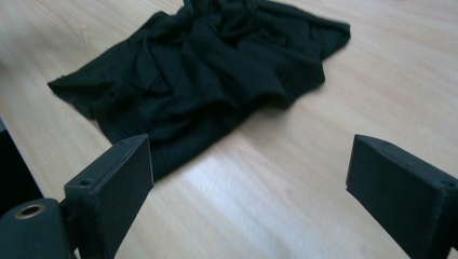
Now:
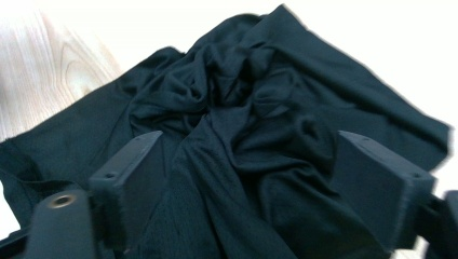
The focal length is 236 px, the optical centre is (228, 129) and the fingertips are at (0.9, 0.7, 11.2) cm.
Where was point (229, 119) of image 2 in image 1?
[211, 18]
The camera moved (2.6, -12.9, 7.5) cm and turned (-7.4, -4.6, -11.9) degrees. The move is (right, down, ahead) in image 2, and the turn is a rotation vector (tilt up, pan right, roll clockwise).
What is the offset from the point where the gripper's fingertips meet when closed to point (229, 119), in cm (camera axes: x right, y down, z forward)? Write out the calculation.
Same point in image 1: (211, 18)
Lens distortion: small
With the camera's turn undone = (211, 18) rotated by (7.4, 4.6, 11.9) degrees = (258, -21)
Shift in y = -21 - 119 = -140 px
Pixels from centre = -21 - 129 = -150 px
Depth = (focal length · move down - pixels from centre · move ahead) / shift = (236 · (-12.9) - (-150) · 7.5) / (-140) = (-3044.4 - (-1125)) / (-140) = -1919.4 / (-140) = 13.7 cm
Right of the camera = (x - centre x) · depth / focal length = (229 - 228) · 13.7 / 236 = 0.1 cm
Down from the camera = (y - centre y) · depth / focal length = (119 - 129) · 13.7 / 236 = -0.6 cm
Offset = (right, down, depth) - fingertips = (0.1, -0.6, 13.7) - (0.9, 0.7, 11.2) = (-0.8, -1.3, 2.5) cm
Between the fingers? no
